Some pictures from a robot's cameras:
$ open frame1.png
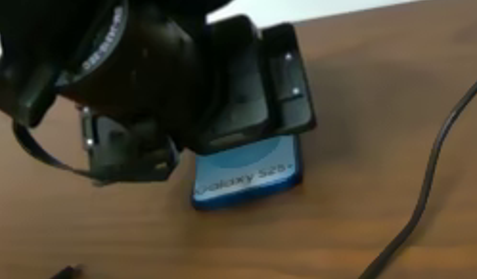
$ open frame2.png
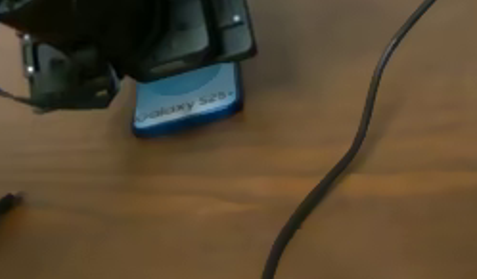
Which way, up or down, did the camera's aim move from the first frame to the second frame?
down
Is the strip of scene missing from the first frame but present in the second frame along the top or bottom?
bottom
